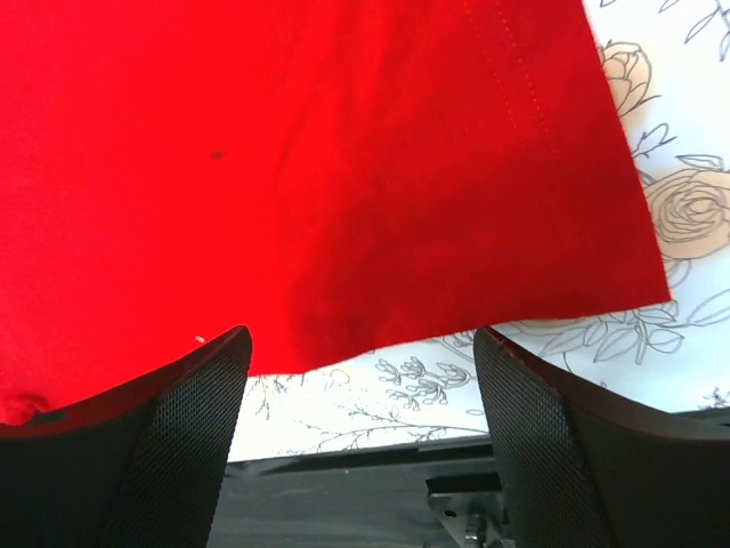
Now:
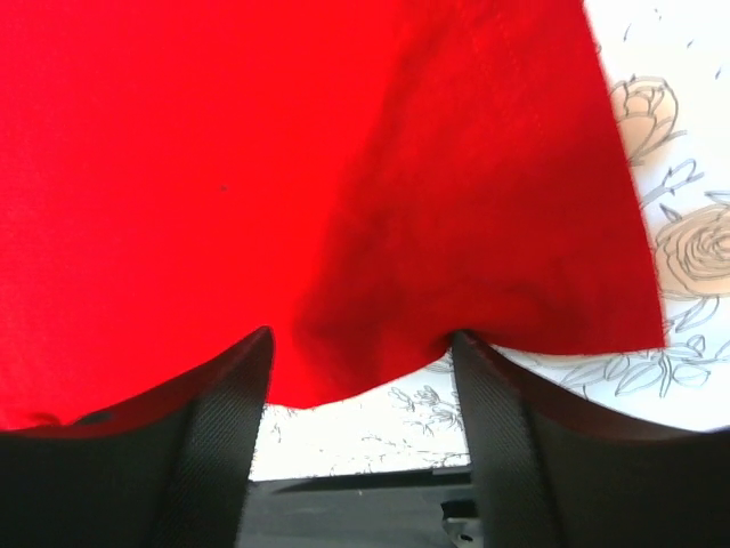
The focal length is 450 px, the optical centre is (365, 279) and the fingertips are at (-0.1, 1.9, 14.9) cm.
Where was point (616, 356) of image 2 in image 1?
[596, 322]
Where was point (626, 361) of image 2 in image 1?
[604, 327]
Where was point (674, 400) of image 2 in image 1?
[652, 365]
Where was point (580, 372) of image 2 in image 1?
[560, 340]
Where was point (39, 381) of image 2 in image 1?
[29, 362]
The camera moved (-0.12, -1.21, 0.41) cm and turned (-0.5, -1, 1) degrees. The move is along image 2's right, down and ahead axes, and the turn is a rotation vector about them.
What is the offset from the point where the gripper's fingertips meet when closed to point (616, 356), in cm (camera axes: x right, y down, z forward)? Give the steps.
Match in image 1: (596, 322)
Lens distortion: small
Without the rotation = (596, 322) rotated by (0.5, 1, -1) degrees = (607, 314)
Parallax in y = 314 - 356 = -42 px
Pixels from centre = 314 - 279 = 35 px
Depth = (focal length * move down - pixels from centre * move ahead) / parallax = (450 * (-1.21) - 35 * 0.41) / (-42) = (-544.5 - 14.35) / (-42) = -558.85 / (-42) = 13.3 cm
Right of the camera = (x - centre x) * depth / focal length = (616 - 365) * 13.3 / 450 = 7.4 cm
Down from the camera = (y - centre y) * depth / focal length = (356 - 279) * 13.3 / 450 = 2.3 cm
Offset = (right, down, depth) - fingertips = (7.4, 2.3, 13.3) - (-0.1, 1.9, 14.9) = (7.5, 0.4, -1.6) cm
Between the fingers? no
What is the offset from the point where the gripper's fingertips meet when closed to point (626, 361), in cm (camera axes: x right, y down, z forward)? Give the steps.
Match in image 1: (604, 327)
Lens distortion: small
Without the rotation = (604, 327) rotated by (0.5, 1, -1) degrees = (615, 319)
Parallax in y = 319 - 361 = -42 px
Pixels from centre = 319 - 279 = 40 px
Depth = (focal length * move down - pixels from centre * move ahead) / parallax = (450 * (-1.21) - 40 * 0.41) / (-42) = (-544.5 - 16.4) / (-42) = -560.9 / (-42) = 13.4 cm
Right of the camera = (x - centre x) * depth / focal length = (626 - 365) * 13.4 / 450 = 7.8 cm
Down from the camera = (y - centre y) * depth / focal length = (361 - 279) * 13.4 / 450 = 2.4 cm
Offset = (right, down, depth) - fingertips = (7.8, 2.4, 13.4) - (-0.1, 1.9, 14.9) = (7.9, 0.5, -1.5) cm
Between the fingers? no
